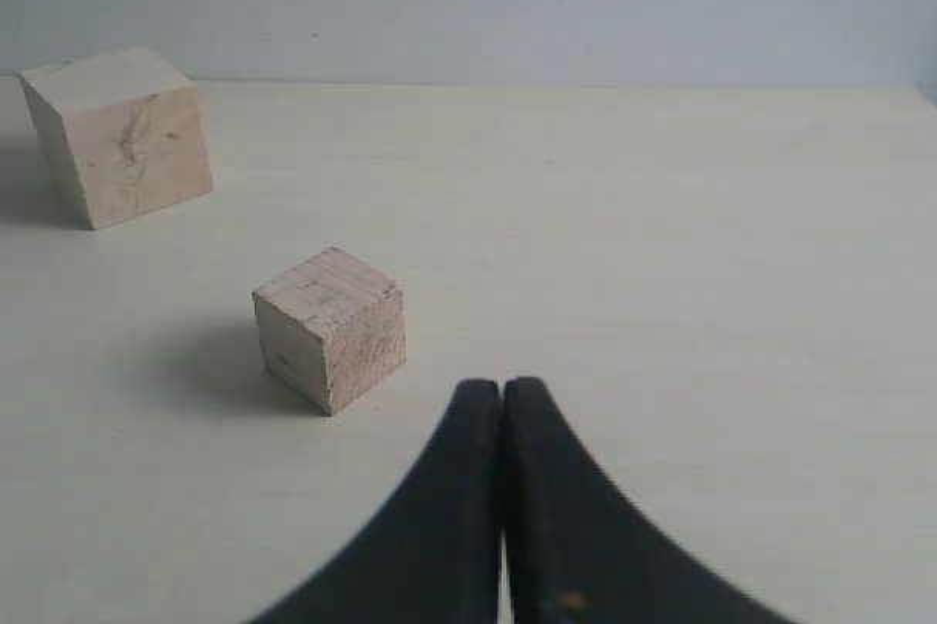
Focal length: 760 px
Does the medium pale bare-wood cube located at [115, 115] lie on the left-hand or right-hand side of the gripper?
Left

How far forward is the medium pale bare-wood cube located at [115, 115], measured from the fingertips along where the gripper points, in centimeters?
34.7 cm

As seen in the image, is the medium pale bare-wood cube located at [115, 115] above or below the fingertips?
Above

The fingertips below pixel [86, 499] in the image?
No

